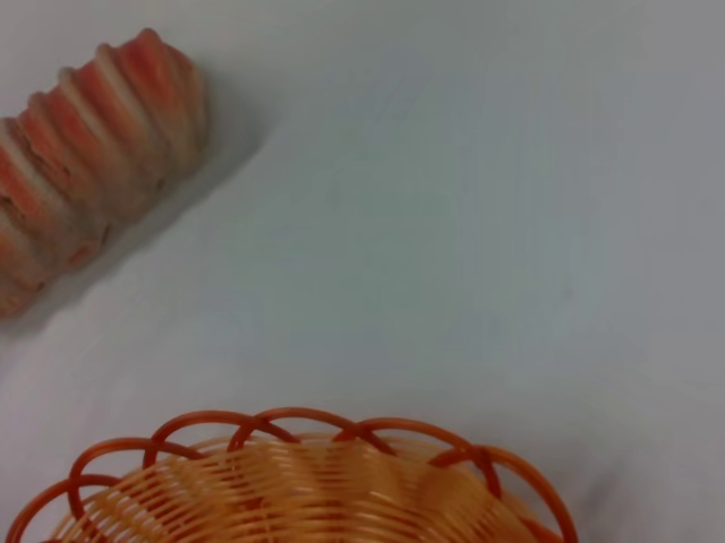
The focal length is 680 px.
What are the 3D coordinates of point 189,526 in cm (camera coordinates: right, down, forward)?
(-5.6, 7.9, 21.4)

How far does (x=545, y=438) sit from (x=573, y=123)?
0.381ft

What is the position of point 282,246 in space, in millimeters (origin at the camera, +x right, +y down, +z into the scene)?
(-34, -11, 268)

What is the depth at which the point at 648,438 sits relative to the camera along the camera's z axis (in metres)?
0.22

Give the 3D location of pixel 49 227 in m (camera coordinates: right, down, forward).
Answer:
(-0.121, -0.017, 0.262)

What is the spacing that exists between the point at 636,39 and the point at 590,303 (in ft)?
0.35

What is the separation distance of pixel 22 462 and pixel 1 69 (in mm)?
190

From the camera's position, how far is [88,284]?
28.3 centimetres

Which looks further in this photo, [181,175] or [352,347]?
[181,175]

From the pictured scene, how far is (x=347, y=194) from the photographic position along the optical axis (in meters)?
0.27

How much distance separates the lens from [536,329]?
23.5cm

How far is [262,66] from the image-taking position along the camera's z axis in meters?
0.30

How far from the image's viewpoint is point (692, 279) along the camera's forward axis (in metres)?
0.23

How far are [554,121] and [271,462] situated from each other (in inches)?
6.30

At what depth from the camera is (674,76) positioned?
255 mm

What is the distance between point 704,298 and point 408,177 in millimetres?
112

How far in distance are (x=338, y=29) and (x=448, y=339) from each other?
146 mm

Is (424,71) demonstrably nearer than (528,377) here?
No

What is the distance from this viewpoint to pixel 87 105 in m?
0.26

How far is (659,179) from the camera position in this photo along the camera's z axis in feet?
0.80
